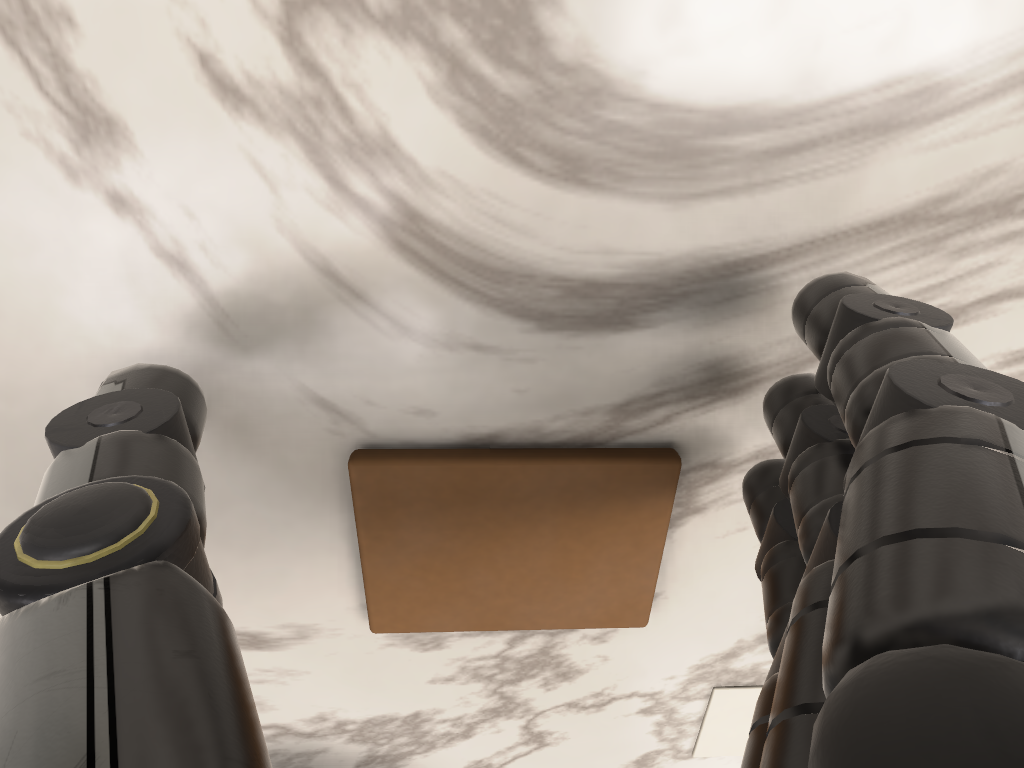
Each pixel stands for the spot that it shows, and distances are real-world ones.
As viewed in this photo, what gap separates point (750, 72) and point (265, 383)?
174mm

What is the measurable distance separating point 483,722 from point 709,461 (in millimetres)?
183

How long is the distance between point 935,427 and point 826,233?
117 millimetres

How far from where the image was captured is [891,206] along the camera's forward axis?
168 mm

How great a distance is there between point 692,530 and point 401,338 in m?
0.141

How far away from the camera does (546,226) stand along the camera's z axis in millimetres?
166

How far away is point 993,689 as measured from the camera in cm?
4.1

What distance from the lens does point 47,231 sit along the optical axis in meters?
0.160

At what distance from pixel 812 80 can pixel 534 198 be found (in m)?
0.082

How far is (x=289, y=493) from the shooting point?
0.681ft

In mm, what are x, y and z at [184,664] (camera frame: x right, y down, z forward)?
(-43, 37, 72)

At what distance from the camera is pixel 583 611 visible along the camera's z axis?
0.231 m

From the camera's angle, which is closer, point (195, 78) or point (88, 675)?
point (88, 675)

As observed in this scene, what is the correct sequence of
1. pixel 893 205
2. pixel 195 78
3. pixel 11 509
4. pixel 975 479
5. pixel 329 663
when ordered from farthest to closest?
1. pixel 329 663
2. pixel 11 509
3. pixel 893 205
4. pixel 195 78
5. pixel 975 479

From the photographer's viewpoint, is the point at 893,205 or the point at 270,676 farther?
the point at 270,676

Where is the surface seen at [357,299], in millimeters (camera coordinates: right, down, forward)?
(-49, -27, 174)

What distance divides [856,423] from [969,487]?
0.130 feet

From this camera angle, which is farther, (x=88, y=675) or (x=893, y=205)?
(x=893, y=205)

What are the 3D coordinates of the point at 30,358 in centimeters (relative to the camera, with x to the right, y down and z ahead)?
(-15.5, -0.8, 17.8)

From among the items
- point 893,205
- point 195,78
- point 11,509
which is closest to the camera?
point 195,78

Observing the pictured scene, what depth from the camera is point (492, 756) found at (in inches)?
11.64

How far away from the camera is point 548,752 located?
296 millimetres

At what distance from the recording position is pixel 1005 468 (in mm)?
65
